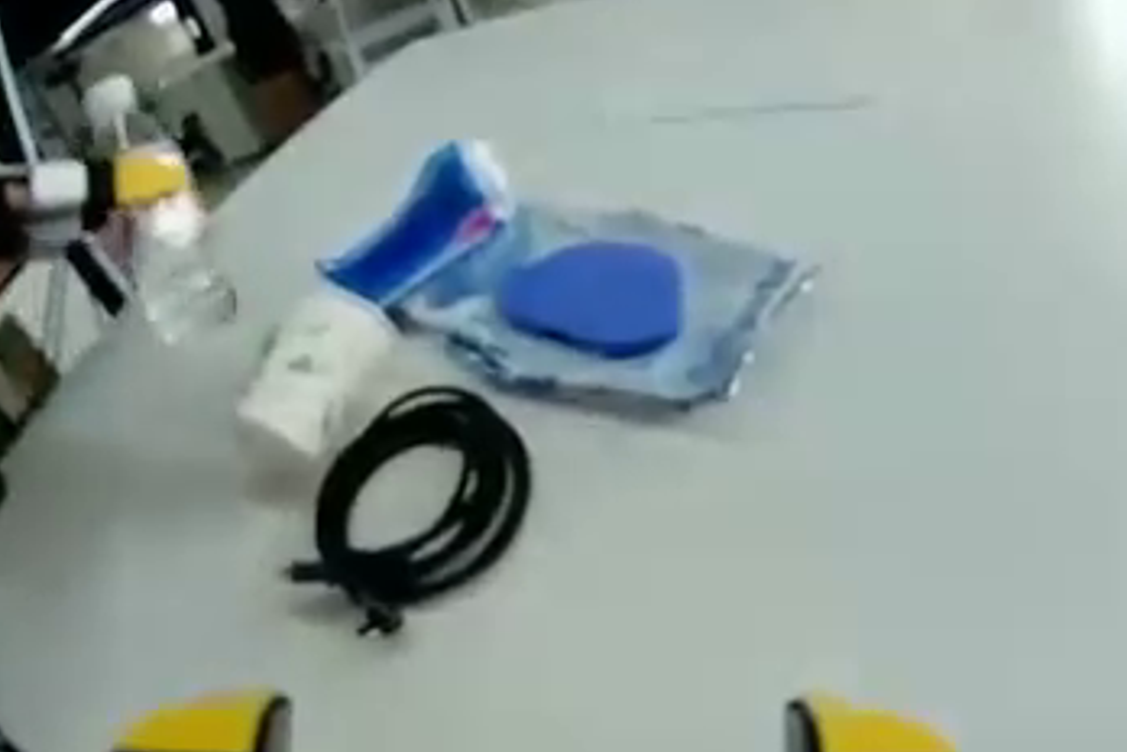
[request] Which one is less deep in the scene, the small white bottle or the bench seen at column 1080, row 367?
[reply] The bench.
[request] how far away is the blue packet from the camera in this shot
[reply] 34 cm.
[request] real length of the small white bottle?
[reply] 9 cm.
